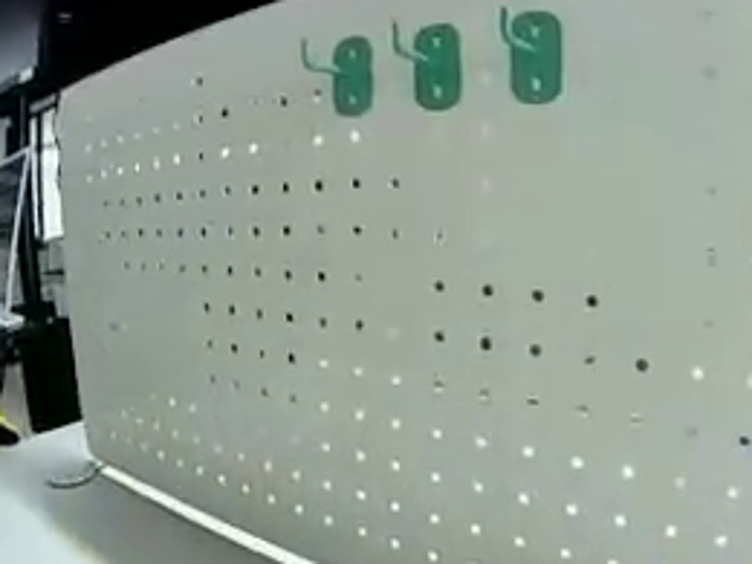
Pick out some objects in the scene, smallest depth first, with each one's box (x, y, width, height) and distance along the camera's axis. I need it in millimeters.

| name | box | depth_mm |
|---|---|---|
| green hook | [497, 6, 67, 98] | 244 |
| green hook | [390, 20, 73, 93] | 273 |
| green hook | [301, 35, 75, 81] | 304 |

